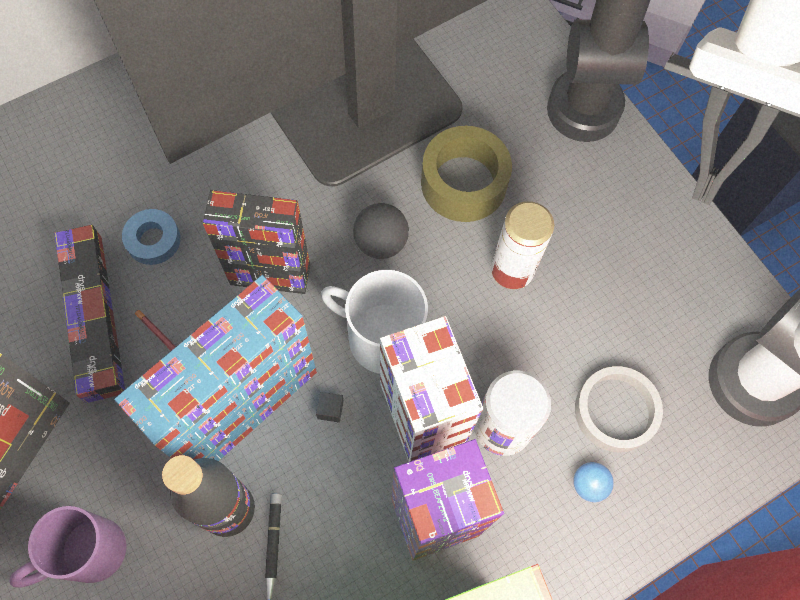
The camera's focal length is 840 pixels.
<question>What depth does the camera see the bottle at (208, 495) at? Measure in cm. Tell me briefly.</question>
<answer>Roughly 75.5 cm.</answer>
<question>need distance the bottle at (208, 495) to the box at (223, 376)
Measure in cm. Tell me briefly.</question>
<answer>roughly 10.7 cm</answer>
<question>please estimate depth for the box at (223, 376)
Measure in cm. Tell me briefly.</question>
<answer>About 77.1 cm from the camera.</answer>
